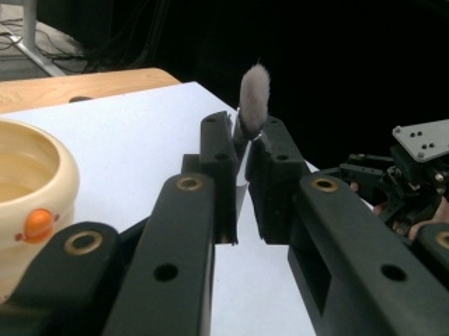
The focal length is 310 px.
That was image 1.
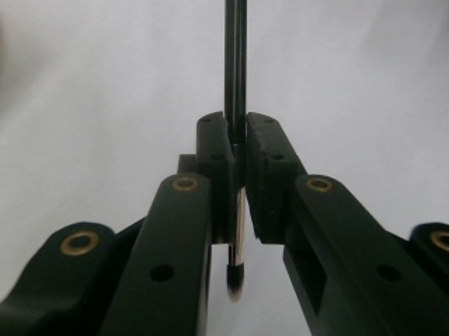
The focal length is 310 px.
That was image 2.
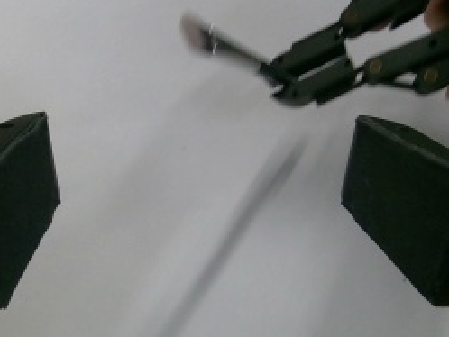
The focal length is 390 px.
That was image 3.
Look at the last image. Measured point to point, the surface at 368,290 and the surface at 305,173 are 8.1 cm apart.
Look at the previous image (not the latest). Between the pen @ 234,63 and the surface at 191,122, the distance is 9.1 cm.
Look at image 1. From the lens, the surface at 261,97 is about 8.9 cm away.
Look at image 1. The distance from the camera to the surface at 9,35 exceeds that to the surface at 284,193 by 168.2 cm.
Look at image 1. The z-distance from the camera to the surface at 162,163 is 40.0 cm.
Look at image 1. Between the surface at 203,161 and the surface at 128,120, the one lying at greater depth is the surface at 128,120.
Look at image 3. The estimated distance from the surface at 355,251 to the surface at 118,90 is 18.8 cm.
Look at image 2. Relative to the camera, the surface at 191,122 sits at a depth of 18.5 cm.
